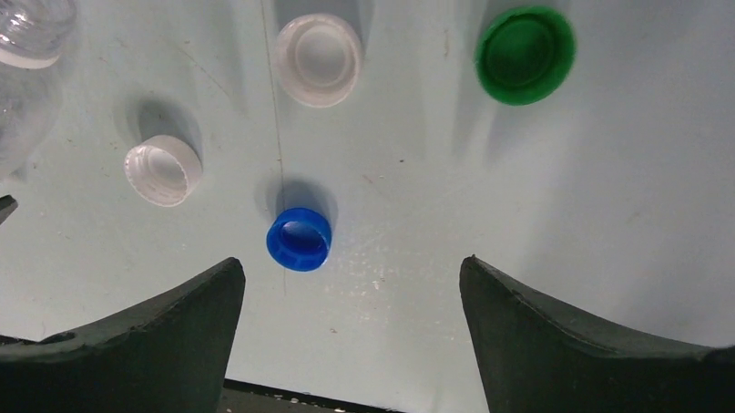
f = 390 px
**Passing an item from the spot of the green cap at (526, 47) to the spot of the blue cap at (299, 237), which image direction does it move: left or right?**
Left

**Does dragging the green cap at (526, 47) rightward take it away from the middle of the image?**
Yes

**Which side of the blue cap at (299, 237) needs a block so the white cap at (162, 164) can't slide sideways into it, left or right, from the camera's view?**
Left

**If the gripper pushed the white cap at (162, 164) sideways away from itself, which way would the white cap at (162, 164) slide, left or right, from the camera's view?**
Left

